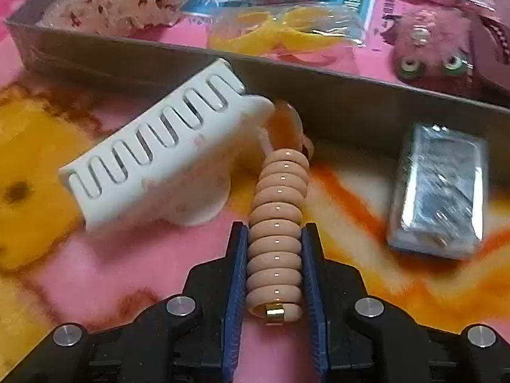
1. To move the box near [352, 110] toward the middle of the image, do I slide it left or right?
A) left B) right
A
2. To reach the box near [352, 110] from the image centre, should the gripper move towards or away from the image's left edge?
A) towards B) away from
B
